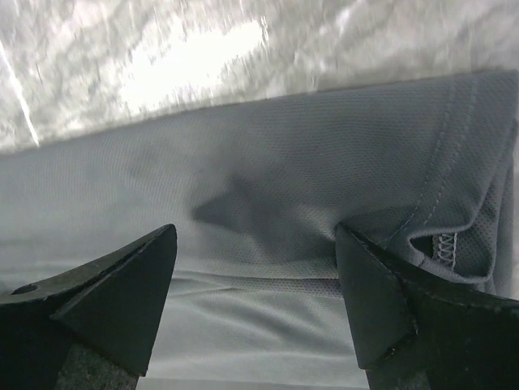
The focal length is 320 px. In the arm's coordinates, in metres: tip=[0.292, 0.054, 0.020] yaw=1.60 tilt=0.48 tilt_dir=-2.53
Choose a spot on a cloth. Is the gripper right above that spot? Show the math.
Cloth: pixel (404, 162)
Going straight down, the gripper lands at: (254, 232)
Gap right in the picture ≈ 0.059 m
Gap up in the picture ≈ 0.038 m
Picture right, in the arm's axes = (cos(yaw), sin(yaw)) = (cos(1.60), sin(1.60)) = (-0.029, 1.000)
Picture up, in the arm's axes = (-sin(yaw), cos(yaw)) = (-1.000, -0.029)
Move = gap right · picture right + gap up · picture up = 0.059 · (-0.029, 1.000) + 0.038 · (-1.000, -0.029) = (-0.040, 0.058) m
Target = tip + move = (0.292, 0.054) + (-0.040, 0.058) = (0.252, 0.112) m
Length of the move = √((-0.040)² + 0.058²) = 0.070 m
Lined up (within 0.02 m)? 0.070 ≥ 0.02, so no
